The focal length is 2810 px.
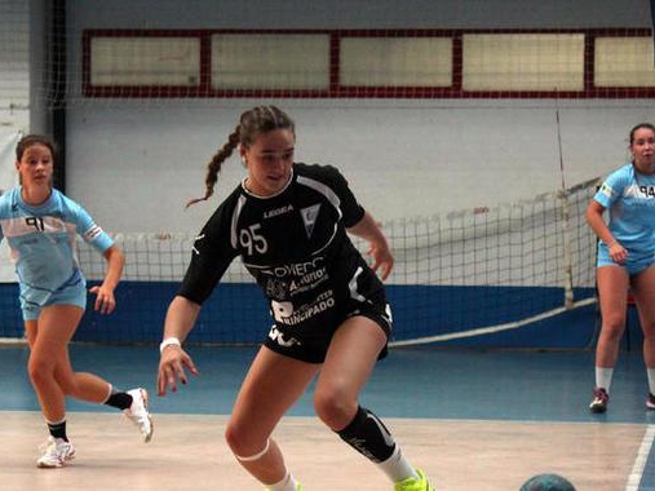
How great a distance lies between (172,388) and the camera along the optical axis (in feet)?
30.6

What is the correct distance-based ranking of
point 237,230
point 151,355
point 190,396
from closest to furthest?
point 237,230 < point 190,396 < point 151,355

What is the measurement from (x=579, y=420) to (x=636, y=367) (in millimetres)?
7136

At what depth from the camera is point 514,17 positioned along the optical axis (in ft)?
94.6

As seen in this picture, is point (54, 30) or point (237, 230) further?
point (54, 30)

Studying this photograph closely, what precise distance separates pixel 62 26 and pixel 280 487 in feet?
63.1

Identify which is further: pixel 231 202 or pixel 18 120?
pixel 18 120

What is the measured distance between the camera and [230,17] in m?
29.6

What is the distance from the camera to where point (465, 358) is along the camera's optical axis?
89.8 ft

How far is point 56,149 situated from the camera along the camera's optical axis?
15382 mm

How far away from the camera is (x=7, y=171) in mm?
29045

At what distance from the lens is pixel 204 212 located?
30199 millimetres

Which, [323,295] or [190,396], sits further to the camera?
[190,396]

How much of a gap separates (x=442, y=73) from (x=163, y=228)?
138 inches

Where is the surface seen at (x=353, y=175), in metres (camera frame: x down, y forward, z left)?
(-0.74, 29.58, -0.27)

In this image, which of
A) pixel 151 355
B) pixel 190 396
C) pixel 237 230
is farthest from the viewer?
pixel 151 355

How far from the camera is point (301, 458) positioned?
50.1 feet

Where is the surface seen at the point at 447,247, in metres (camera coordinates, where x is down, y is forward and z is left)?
(0.02, 29.43, -1.26)

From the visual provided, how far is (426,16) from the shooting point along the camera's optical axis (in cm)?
2905

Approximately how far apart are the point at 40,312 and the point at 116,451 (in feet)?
3.40

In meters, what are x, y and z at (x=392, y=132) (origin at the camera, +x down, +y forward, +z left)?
(-1.18, 29.39, -0.68)

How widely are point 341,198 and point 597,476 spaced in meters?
3.52

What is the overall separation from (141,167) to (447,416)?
11.6m
